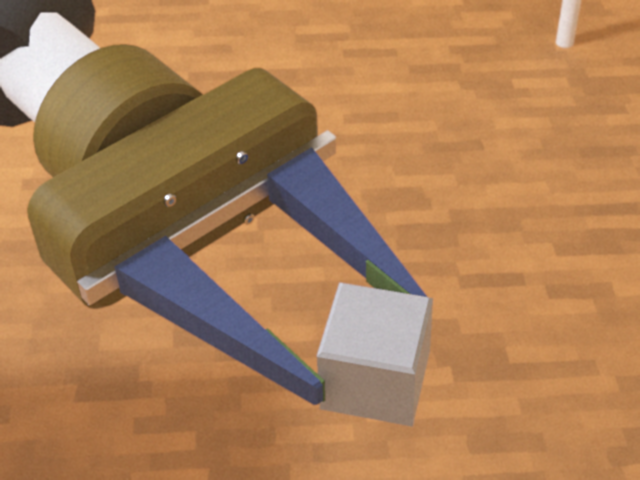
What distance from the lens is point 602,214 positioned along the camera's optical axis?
157.3 centimetres

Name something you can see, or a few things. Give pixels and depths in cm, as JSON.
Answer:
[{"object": "cube", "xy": [375, 353], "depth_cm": 38.0}]

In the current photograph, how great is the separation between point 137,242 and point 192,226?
0.022 metres

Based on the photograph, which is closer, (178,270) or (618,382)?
(178,270)

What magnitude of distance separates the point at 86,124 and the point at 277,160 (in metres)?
0.076

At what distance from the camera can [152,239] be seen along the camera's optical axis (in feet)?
1.424

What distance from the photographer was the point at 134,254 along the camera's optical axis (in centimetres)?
42.9

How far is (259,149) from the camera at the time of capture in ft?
1.477

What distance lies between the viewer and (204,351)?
137.5cm

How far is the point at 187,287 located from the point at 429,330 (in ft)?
0.287

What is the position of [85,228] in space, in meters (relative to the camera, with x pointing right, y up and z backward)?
(-0.084, 0.004, -0.415)

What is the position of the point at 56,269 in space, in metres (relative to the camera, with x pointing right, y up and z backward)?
(-0.100, -0.011, -0.442)

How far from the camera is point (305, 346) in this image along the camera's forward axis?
4.537 ft

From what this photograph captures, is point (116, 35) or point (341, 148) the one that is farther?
point (116, 35)

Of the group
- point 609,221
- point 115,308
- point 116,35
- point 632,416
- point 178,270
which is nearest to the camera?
point 178,270

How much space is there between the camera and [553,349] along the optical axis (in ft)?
4.536

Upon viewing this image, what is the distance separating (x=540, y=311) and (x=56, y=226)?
1.079 meters

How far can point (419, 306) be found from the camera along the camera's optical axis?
393 millimetres
